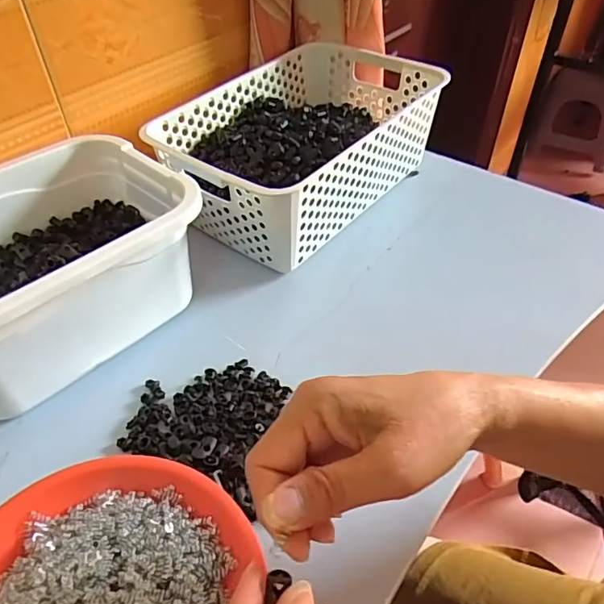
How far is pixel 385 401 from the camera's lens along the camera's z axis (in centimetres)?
23.7

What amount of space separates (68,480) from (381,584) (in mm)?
214

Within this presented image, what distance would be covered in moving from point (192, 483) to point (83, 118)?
1.241 ft

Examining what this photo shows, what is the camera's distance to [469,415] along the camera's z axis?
24.4 cm

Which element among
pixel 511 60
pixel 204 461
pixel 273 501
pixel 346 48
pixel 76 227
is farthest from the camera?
pixel 511 60

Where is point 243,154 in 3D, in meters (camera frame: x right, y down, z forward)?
(-0.062, -0.155, 0.528)

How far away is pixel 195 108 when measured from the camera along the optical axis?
0.547 m

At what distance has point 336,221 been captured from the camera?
1.755ft

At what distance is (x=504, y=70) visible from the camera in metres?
1.433

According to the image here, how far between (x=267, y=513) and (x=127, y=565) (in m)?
0.139

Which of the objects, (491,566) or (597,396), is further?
(491,566)

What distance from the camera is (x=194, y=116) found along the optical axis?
0.550m

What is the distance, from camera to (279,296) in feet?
1.630

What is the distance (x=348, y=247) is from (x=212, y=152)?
0.604 feet

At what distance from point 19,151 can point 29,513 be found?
0.324m

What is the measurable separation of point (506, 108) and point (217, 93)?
1.266m

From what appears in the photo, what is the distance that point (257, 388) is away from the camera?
16.41 inches

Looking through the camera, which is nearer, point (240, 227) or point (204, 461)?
point (204, 461)

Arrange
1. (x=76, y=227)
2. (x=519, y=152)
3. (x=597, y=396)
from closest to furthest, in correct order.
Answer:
(x=597, y=396) < (x=76, y=227) < (x=519, y=152)

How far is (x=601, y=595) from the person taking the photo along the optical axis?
0.416m

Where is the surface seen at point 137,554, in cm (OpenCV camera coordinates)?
(-10.0, 15.2, 30.7)

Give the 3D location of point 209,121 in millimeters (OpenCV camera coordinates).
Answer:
(-106, -206, 569)

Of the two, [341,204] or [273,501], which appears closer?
[273,501]
